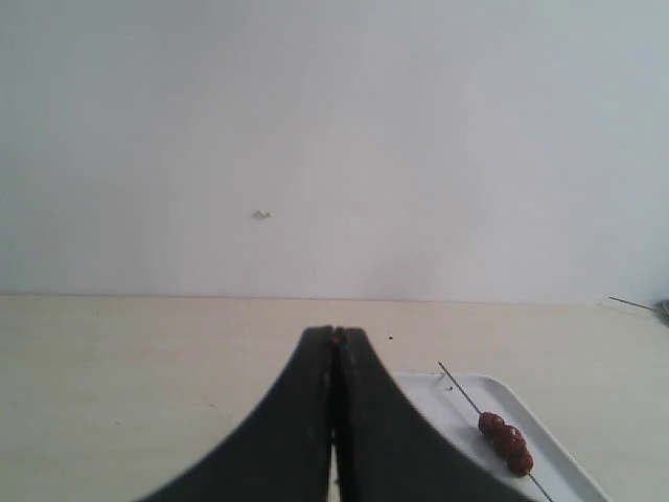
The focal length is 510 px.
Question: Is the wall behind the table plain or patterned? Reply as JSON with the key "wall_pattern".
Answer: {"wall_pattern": "plain"}

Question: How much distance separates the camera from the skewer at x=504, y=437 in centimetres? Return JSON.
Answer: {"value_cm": 48.6}

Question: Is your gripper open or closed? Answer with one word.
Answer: Closed

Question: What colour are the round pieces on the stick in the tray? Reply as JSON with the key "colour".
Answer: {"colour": "dark red"}

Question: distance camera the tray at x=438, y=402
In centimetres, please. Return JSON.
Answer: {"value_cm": 55.5}

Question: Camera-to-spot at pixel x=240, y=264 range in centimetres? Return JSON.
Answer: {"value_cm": 71.1}

